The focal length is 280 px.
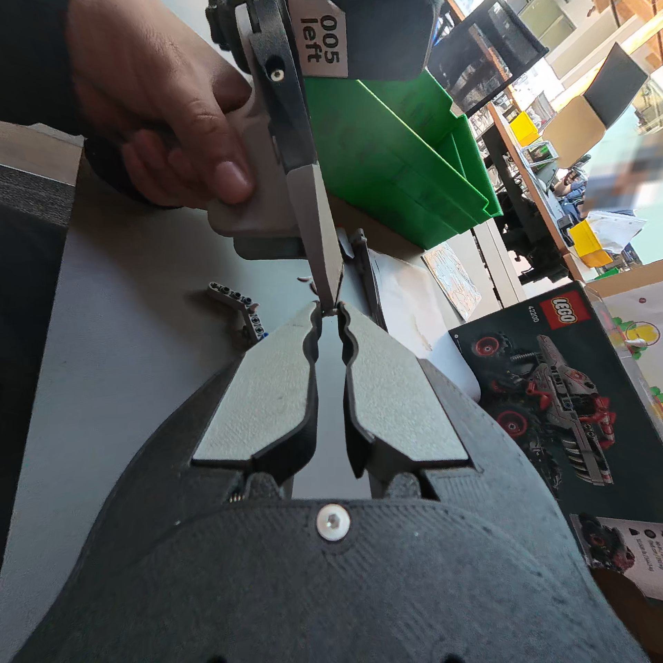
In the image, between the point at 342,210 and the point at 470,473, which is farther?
the point at 342,210

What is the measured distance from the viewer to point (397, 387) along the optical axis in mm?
84

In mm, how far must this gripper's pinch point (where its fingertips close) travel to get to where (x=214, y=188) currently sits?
80

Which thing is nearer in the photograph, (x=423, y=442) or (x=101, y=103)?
(x=423, y=442)

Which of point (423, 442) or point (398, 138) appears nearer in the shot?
point (423, 442)

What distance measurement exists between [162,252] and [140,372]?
8.1 centimetres

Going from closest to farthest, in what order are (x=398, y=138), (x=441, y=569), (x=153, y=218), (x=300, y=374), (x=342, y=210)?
(x=441, y=569) < (x=300, y=374) < (x=153, y=218) < (x=398, y=138) < (x=342, y=210)

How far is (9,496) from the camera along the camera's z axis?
0.385 feet

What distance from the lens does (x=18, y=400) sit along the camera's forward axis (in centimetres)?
13.1

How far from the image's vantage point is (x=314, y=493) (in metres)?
0.185

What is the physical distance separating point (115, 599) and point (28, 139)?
1.393 meters

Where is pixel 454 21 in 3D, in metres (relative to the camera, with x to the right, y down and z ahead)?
(1.028, -2.581, 2.317)

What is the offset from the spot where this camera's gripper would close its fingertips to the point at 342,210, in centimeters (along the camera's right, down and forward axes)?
(1.3, -12.7, 17.1)

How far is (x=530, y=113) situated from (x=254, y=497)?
5619 mm

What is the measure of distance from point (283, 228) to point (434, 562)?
130 mm

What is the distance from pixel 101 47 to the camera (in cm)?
12.1

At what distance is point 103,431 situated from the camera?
13.5cm

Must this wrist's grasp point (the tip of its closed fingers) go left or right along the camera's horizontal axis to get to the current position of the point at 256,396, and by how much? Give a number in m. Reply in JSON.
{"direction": "left", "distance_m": 0.021}

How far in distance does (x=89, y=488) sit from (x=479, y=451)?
0.161 meters

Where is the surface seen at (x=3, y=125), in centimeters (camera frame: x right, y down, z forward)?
(-99.5, -62.6, 84.4)

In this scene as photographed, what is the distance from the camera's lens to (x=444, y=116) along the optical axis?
42.2 cm

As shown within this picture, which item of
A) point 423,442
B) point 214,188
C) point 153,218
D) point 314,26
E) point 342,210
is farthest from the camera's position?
point 342,210

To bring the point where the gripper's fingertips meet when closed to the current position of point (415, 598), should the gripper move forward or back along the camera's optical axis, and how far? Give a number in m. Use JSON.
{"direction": "back", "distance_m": 0.111}

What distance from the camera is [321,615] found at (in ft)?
0.131

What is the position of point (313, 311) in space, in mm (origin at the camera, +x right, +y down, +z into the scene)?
(-8, -9, 122)

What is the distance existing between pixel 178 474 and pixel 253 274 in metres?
0.177

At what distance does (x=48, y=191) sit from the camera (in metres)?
0.847
